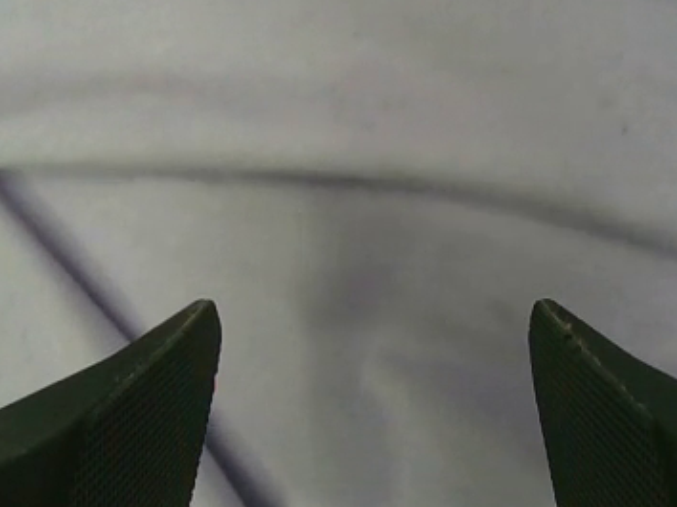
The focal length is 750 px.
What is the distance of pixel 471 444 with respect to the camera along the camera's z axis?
0.650 feet

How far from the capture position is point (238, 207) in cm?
20.3

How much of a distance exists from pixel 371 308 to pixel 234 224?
0.04 metres

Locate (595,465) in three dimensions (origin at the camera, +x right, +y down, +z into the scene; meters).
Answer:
(0.036, 0.030, 0.105)

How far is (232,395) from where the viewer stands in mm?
220

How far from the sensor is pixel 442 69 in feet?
0.57

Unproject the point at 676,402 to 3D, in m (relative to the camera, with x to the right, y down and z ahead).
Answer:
(0.042, 0.019, 0.092)

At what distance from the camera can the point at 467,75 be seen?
17.3 cm

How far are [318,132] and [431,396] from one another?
0.07 meters

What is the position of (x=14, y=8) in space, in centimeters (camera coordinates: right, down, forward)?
(-9.1, -6.9, 21.2)

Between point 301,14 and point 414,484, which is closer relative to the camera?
point 301,14

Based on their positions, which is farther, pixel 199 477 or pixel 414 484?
pixel 199 477

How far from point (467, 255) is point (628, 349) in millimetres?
44

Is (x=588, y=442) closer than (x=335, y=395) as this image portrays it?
Yes

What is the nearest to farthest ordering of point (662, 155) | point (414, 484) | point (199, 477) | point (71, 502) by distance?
point (71, 502), point (662, 155), point (414, 484), point (199, 477)

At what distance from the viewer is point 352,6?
0.584 feet

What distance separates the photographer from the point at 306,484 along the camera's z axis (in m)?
0.22

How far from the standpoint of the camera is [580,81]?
0.16 m

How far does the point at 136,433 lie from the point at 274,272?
0.341 ft

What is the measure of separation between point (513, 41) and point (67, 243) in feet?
0.46

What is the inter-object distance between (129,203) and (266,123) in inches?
1.98

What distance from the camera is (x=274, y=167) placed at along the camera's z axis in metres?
0.20

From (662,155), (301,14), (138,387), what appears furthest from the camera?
(301,14)
